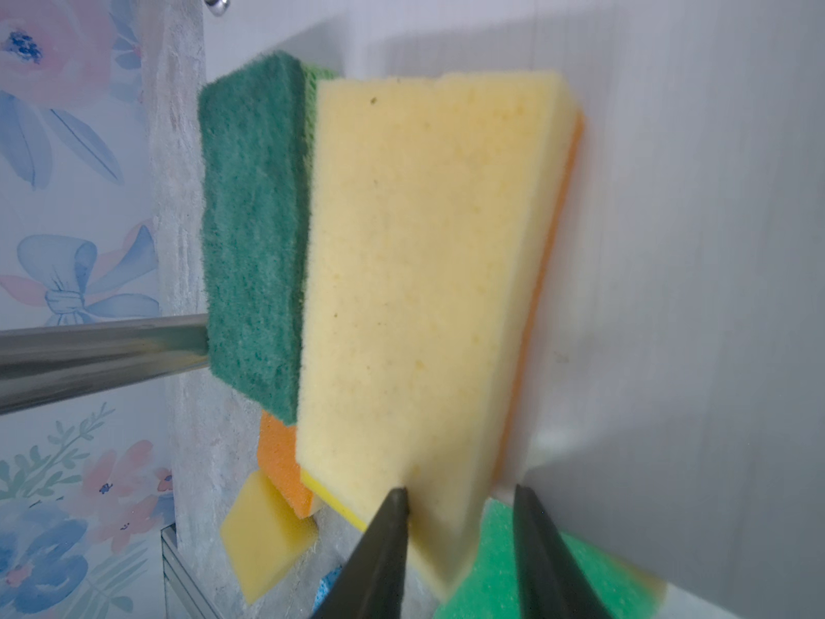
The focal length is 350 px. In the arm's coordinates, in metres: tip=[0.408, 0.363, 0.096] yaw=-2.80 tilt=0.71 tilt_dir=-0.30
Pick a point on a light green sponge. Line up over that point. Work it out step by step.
Light green sponge: at (629, 591)
Where the gripper would land: (456, 508)
Error right in the picture ≈ 0.035 m
Error up in the picture ≈ -0.050 m
Picture right, in the arm's axes = (cos(yaw), sin(yaw)) = (cos(-2.80), sin(-2.80)) = (-0.942, -0.335)
Picture up, in the arm's axes = (-sin(yaw), cos(yaw)) = (0.335, -0.942)
Move = error right × picture right + error up × picture up = 0.035 × (-0.942, -0.335) + (-0.050) × (0.335, -0.942) = (-0.050, 0.035) m
New position = tip + move = (0.408, 0.363) + (-0.050, 0.035) = (0.358, 0.398) m
Distance to move = √((-0.050)² + 0.035²) = 0.061 m
Lined up before the move (within 0.02 m)? 0.061 ≥ 0.02, so no
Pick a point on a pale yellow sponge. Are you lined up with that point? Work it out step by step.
Pale yellow sponge: at (443, 160)
Where the gripper would land: (456, 508)
Error right in the picture ≈ 0.003 m
Error up in the picture ≈ 0.083 m
Picture right, in the arm's axes = (cos(yaw), sin(yaw)) = (cos(-2.80), sin(-2.80)) = (-0.942, -0.335)
Picture up, in the arm's axes = (-sin(yaw), cos(yaw)) = (0.335, -0.942)
Move = error right × picture right + error up × picture up = 0.003 × (-0.942, -0.335) + 0.083 × (0.335, -0.942) = (0.025, -0.079) m
New position = tip + move = (0.408, 0.363) + (0.025, -0.079) = (0.433, 0.284) m
Distance to move = √(0.025² + (-0.079)²) = 0.083 m
Lined up (within 0.02 m)? 0.083 ≥ 0.02, so no
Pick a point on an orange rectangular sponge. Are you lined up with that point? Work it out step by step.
Orange rectangular sponge: at (275, 448)
Where the gripper would land: (456, 508)
Error right in the picture ≈ -0.206 m
Error up in the picture ≈ -0.057 m (measured parallel to the ground, though from here the point appears above the landing spot)
Picture right, in the arm's axes = (cos(yaw), sin(yaw)) = (cos(-2.80), sin(-2.80)) = (-0.942, -0.335)
Picture up, in the arm's axes = (-sin(yaw), cos(yaw)) = (0.335, -0.942)
Move = error right × picture right + error up × picture up = -0.206 × (-0.942, -0.335) + (-0.057) × (0.335, -0.942) = (0.175, 0.123) m
New position = tip + move = (0.408, 0.363) + (0.175, 0.123) = (0.583, 0.486) m
Distance to move = √(0.175² + 0.123²) = 0.214 m
Lined up (within 0.02 m)? 0.214 ≥ 0.02, so no
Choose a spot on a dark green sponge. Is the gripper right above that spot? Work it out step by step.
Dark green sponge: at (254, 106)
Where the gripper would land: (456, 508)
Error right in the picture ≈ -0.072 m
Error up in the picture ≈ 0.113 m
Picture right, in the arm's axes = (cos(yaw), sin(yaw)) = (cos(-2.80), sin(-2.80)) = (-0.942, -0.335)
Picture up, in the arm's axes = (-sin(yaw), cos(yaw)) = (0.335, -0.942)
Move = error right × picture right + error up × picture up = -0.072 × (-0.942, -0.335) + 0.113 × (0.335, -0.942) = (0.106, -0.082) m
New position = tip + move = (0.408, 0.363) + (0.106, -0.082) = (0.514, 0.281) m
Distance to move = √(0.106² + (-0.082)²) = 0.134 m
Lined up (within 0.02 m)? 0.134 ≥ 0.02, so no
